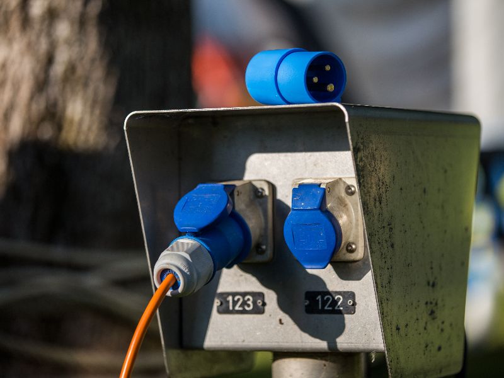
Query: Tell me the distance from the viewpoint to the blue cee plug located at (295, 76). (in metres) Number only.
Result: 1.108
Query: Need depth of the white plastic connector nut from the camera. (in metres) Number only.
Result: 1.062
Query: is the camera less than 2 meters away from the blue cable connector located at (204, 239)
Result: Yes.
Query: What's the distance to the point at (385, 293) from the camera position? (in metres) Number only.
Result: 1.093
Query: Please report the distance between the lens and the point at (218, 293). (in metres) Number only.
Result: 1.207
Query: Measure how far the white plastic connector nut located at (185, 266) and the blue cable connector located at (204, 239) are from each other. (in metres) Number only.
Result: 0.036
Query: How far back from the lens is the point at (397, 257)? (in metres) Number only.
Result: 1.119
